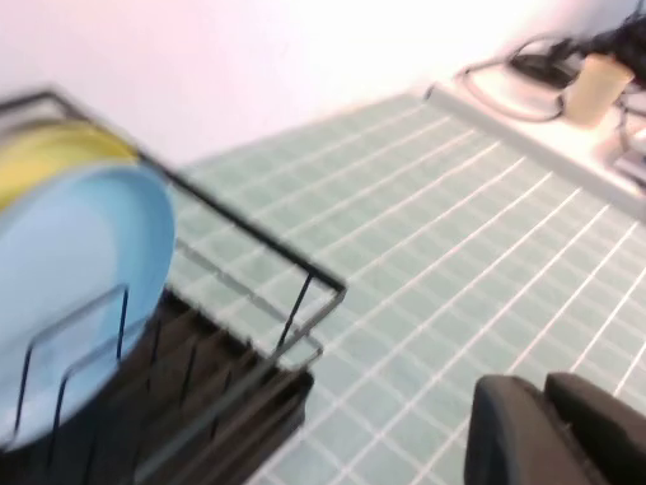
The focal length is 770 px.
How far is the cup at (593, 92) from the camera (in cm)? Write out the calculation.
Real size ≈ 7.1 cm
Opposite edges: (576, 80), (613, 105)
Size in pixels = √((613 - 576)² + (105 - 80)²) = 45 px
Distance from the camera = focal length × real size / size in pixels = 770 × 7.1 / 45 = 121.5 cm
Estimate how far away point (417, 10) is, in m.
1.076
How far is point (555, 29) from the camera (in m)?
1.561
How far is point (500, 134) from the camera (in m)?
1.204
